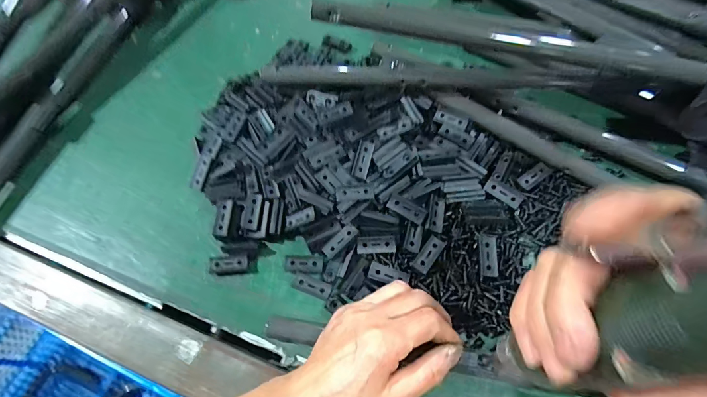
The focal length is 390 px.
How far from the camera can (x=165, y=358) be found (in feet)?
1.046

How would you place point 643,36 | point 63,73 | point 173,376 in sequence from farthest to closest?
1. point 63,73
2. point 643,36
3. point 173,376

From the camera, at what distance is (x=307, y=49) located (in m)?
0.463

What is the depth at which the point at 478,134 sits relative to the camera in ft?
1.266

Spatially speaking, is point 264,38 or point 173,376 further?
point 264,38

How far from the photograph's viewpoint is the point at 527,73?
1.404 feet

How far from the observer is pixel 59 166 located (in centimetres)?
41.7

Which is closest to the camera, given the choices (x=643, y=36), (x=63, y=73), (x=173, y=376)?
(x=173, y=376)

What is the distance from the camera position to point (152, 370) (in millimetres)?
317

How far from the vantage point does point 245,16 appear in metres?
0.500

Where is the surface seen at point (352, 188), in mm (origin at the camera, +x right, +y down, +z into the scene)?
(-1, -9, 355)

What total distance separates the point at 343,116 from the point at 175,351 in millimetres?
257

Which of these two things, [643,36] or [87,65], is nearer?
[643,36]

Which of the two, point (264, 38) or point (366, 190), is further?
point (264, 38)

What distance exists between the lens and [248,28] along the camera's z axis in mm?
490

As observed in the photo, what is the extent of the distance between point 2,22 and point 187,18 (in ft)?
0.647

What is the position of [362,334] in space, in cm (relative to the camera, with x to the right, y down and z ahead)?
(0.6, 8.8, 25.5)

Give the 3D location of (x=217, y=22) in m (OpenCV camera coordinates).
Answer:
(-0.176, -0.227, 0.501)

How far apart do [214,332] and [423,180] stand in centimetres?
23.1

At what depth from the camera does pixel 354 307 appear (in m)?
0.283

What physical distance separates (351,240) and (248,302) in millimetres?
107

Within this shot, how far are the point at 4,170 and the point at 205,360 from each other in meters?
0.297

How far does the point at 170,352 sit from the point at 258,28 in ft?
1.253
